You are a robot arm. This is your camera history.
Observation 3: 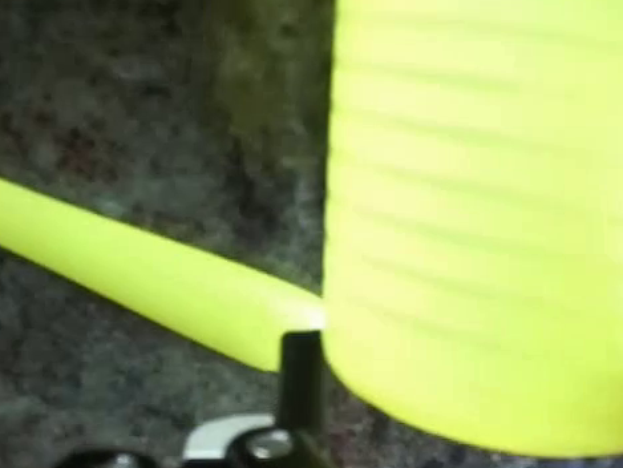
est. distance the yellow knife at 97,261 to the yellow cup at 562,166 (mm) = 105
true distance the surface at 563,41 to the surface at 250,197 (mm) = 96
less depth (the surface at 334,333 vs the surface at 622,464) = surface at 334,333
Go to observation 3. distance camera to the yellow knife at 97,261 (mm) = 195
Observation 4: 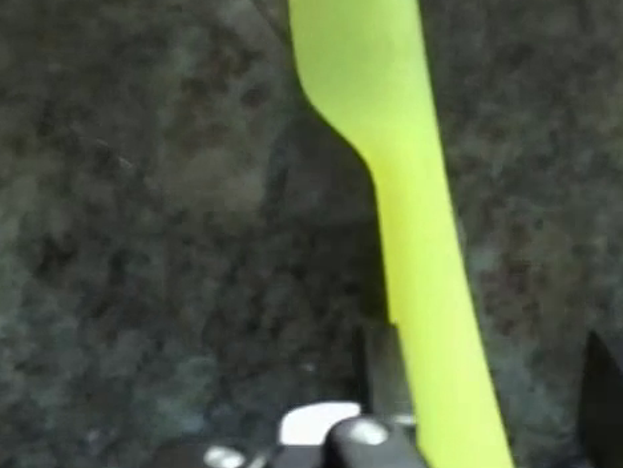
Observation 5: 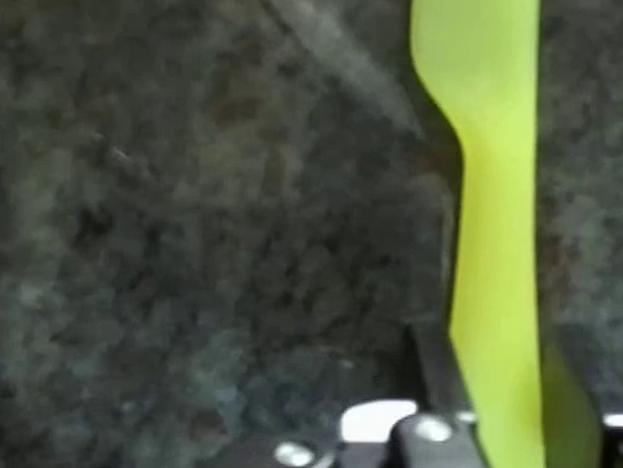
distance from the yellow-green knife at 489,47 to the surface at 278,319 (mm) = 61
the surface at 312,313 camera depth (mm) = 171
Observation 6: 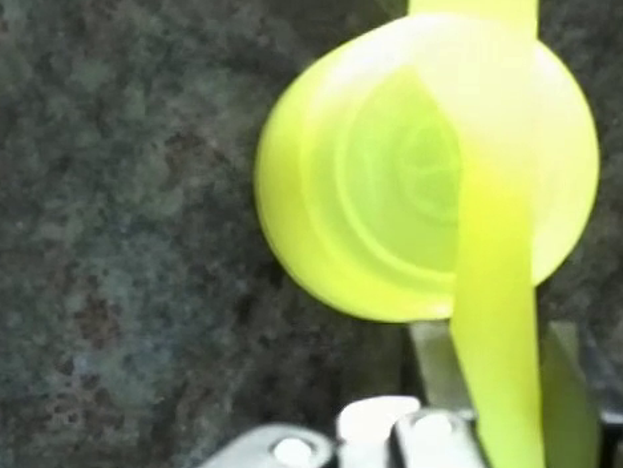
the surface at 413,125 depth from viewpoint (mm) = 180
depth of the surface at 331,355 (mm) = 264
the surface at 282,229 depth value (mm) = 242
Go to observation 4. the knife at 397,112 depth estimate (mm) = 172
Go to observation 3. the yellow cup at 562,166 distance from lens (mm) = 123
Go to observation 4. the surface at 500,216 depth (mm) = 175
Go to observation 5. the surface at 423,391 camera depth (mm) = 141
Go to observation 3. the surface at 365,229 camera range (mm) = 140
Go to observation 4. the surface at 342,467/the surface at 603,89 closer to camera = surface at 342,467
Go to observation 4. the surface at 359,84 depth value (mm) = 171
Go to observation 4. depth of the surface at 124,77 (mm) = 169
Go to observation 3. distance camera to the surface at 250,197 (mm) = 202
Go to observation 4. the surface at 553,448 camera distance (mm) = 175
